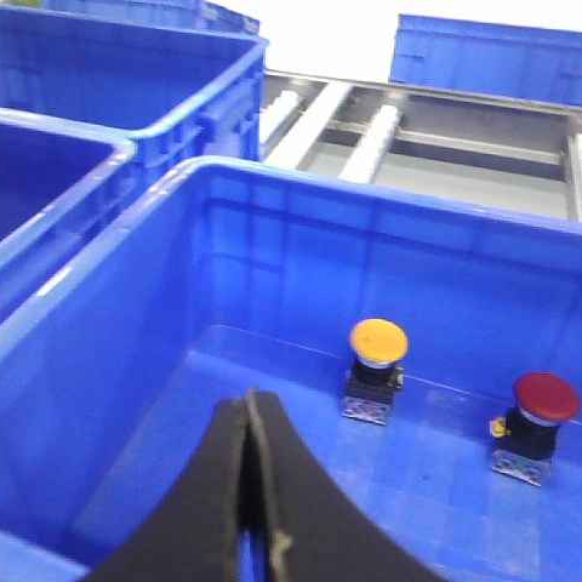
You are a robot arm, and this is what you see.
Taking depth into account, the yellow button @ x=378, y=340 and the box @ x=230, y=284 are 0.14 m apart.
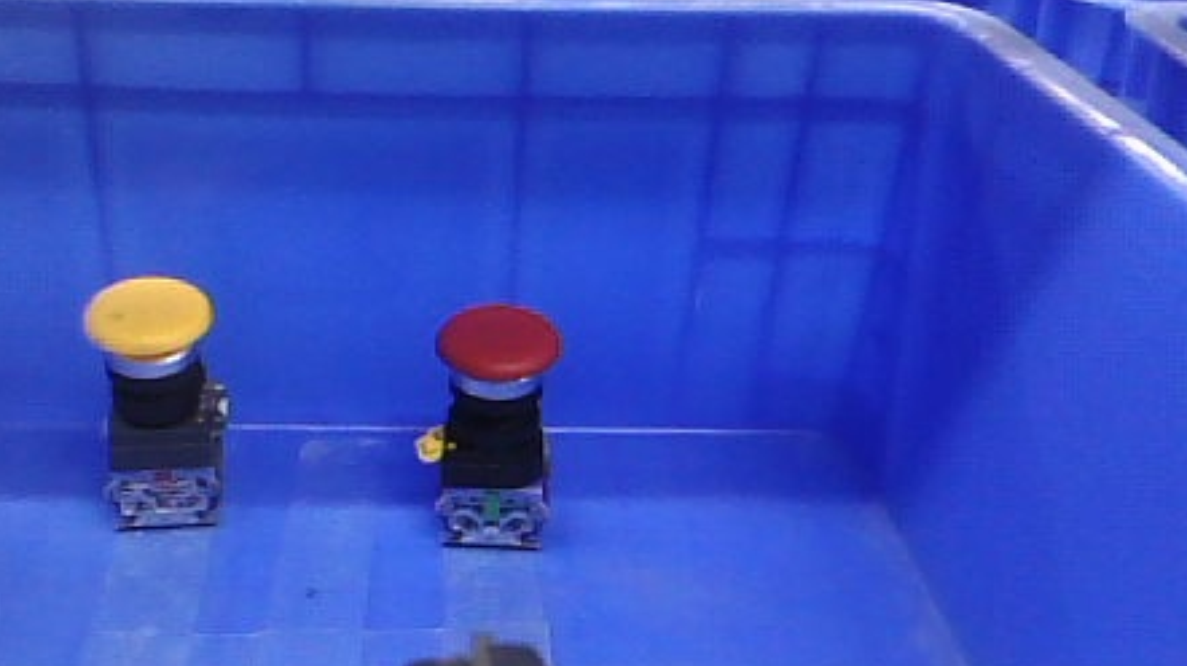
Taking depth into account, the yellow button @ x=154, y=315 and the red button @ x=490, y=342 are 0.10 m apart.
